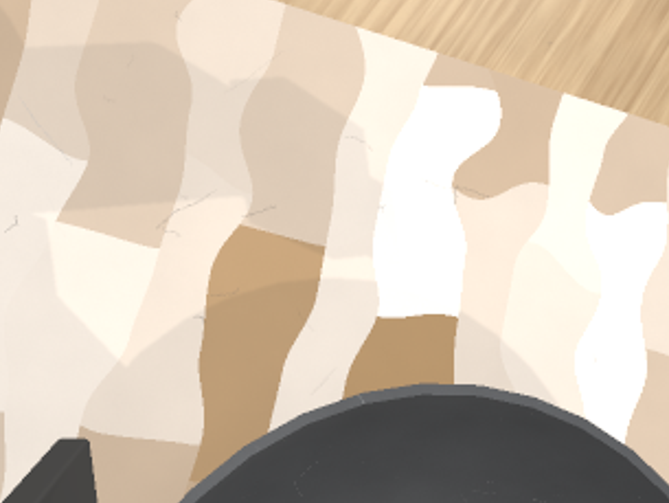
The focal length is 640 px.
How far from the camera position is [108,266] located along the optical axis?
22.7cm

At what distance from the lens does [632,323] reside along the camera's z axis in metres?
0.266

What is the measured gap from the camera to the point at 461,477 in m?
0.215

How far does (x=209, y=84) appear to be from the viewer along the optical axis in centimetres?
24.9

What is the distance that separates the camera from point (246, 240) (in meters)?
0.240

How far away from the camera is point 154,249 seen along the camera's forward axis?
0.232 meters

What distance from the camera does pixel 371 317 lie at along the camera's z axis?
0.243 meters

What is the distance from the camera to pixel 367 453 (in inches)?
8.02

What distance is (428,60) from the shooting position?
0.271m
